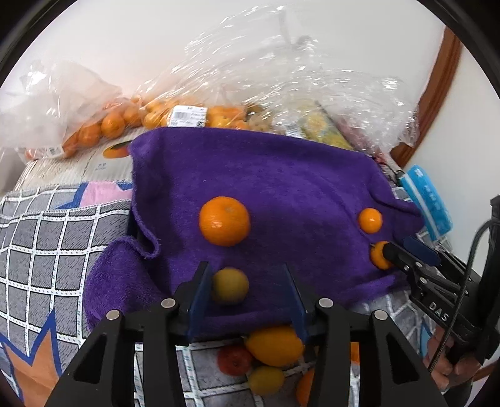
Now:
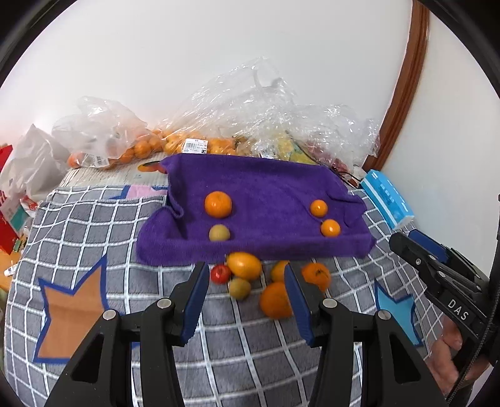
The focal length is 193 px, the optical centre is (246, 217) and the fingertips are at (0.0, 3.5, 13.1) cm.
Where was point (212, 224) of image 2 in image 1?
[214, 260]
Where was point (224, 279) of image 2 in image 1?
[242, 371]
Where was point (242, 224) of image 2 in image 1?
[267, 256]
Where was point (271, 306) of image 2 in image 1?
out of view
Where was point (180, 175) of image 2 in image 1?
[159, 163]
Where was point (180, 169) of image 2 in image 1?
[161, 152]
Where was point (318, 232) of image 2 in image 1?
[371, 259]
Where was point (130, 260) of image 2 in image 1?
[82, 332]
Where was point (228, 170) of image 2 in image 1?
[237, 153]
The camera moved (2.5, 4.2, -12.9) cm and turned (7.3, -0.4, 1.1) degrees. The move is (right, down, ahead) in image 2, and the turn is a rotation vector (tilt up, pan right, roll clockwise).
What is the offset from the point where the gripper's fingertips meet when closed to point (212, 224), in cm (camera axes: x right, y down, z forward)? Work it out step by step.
Match in image 1: (214, 260)
Lens distortion: small
Without the rotation = (214, 260) rotated by (-7.3, 0.4, -1.1) degrees = (215, 287)
Parallax in y = 287 - 224 = 63 px
Pixels from centre = 287 - 217 = 70 px
Depth = (focal length * move down - pixels from centre * move ahead) / parallax = (193 * 4.2 - 70 * (-12.9)) / 63 = (810.6 - (-903)) / 63 = 1713.6 / 63 = 27.2 cm
Right of the camera = (x - centre x) * depth / focal length = (212 - 246) * 27.2 / 193 = -4.8 cm
Down from the camera = (y - centre y) * depth / focal length = (224 - 217) * 27.2 / 193 = 1.0 cm
Offset = (right, down, depth) - fingertips = (-4.8, 1.0, 27.2) - (0.0, 3.5, 13.1) = (-4.8, -2.5, 14.1) cm
Would the fingertips close on that exact spot? no
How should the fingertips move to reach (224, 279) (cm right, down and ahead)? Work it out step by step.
Match in image 1: (242, 371)
Lens distortion: too large to triangulate
Depth by eye: about 21.1 cm
Right of the camera: about -2.5 cm
Down from the camera: about 7.0 cm
Offset = (right, down, depth) - fingertips = (-2.5, 7.0, 21.1) - (0.0, 3.5, 13.1) = (-2.5, 3.5, 8.0) cm
Would the fingertips close on that exact spot? no
